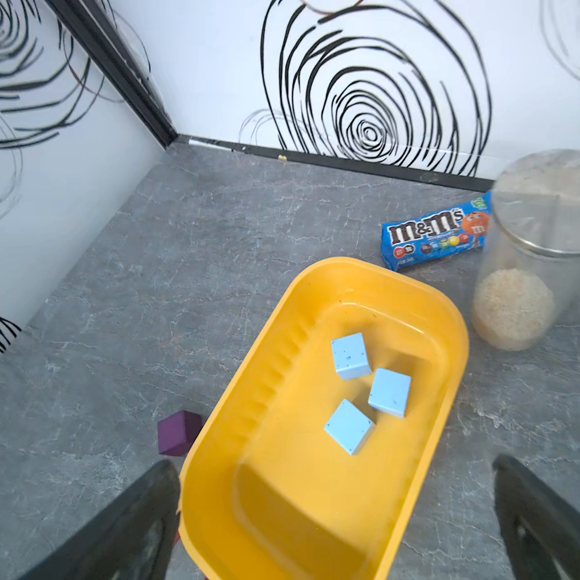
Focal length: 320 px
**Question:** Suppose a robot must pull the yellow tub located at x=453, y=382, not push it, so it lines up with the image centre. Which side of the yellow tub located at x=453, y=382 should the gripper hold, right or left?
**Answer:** left

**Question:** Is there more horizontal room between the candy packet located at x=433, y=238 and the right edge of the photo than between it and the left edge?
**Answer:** no

